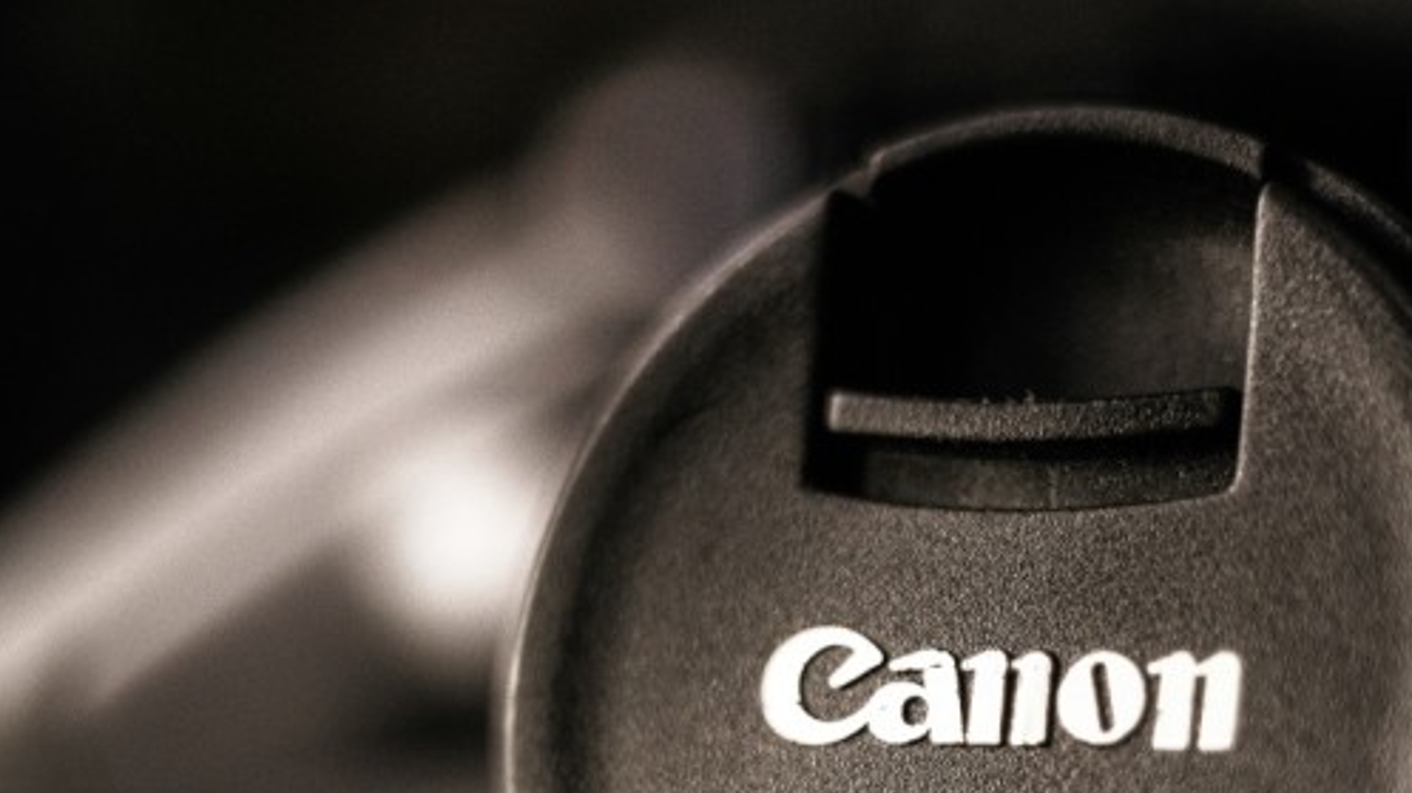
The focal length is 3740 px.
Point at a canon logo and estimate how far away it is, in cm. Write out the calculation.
Pixel: (995, 694)
Opposite edges: (762, 689), (1234, 706)
Size in the image = √((1234 - 762)² + (706 - 689)²) = 472 px
True size ≈ 2.4 cm
Distance = focal length × true size / size in the image = 3740 × 2.4 / 472 = 19.0 cm
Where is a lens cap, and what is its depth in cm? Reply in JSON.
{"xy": [1055, 709], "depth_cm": 19.1}
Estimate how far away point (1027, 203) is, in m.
0.205
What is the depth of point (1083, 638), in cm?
19.1
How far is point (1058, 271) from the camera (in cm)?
20.4
